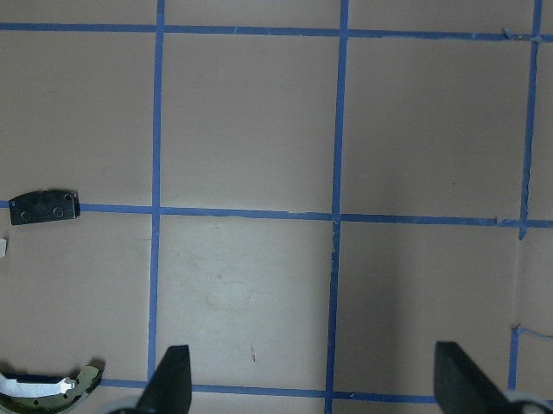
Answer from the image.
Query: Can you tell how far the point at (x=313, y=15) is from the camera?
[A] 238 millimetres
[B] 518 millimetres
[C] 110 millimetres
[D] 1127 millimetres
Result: [B] 518 millimetres
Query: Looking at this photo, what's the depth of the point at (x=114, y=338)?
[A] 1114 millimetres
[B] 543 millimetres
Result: [B] 543 millimetres
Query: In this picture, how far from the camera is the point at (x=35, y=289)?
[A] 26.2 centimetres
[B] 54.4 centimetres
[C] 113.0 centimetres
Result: [B] 54.4 centimetres
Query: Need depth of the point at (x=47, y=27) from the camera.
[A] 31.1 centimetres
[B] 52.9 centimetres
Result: [B] 52.9 centimetres
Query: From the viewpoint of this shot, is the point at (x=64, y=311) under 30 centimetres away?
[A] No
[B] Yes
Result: [A] No
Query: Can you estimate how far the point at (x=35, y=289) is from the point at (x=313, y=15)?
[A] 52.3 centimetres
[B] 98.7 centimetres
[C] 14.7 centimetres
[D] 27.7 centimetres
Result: [A] 52.3 centimetres
